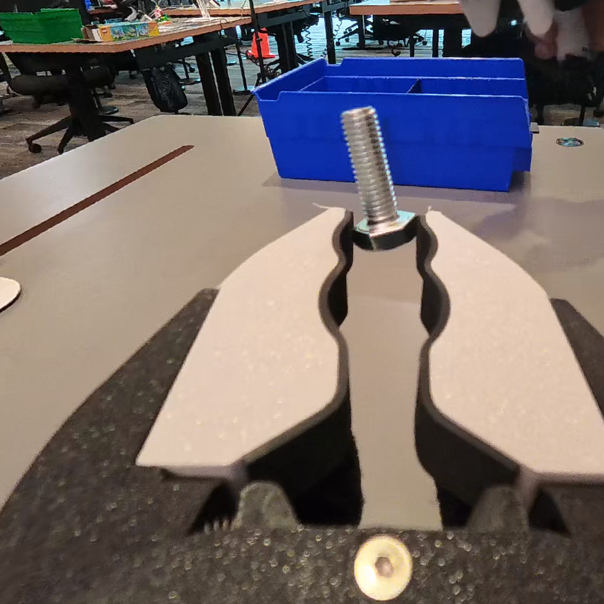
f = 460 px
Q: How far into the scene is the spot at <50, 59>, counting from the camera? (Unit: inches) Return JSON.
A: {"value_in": 93.6}
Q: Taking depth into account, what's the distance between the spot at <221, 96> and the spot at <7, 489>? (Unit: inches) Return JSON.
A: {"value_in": 140.2}
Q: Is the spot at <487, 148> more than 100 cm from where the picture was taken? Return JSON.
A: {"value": false}
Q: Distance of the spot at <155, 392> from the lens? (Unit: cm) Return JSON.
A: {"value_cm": 8.0}
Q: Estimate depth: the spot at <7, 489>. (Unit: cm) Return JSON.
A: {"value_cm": 26.4}
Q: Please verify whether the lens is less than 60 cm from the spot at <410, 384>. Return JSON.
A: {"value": true}
